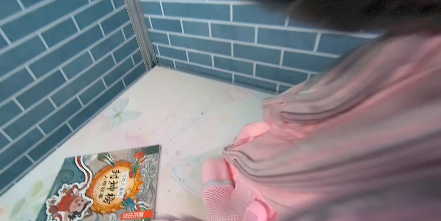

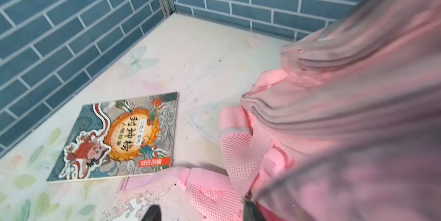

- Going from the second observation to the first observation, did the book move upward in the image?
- no
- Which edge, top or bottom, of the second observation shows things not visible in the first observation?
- bottom
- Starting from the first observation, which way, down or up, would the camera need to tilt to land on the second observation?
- down
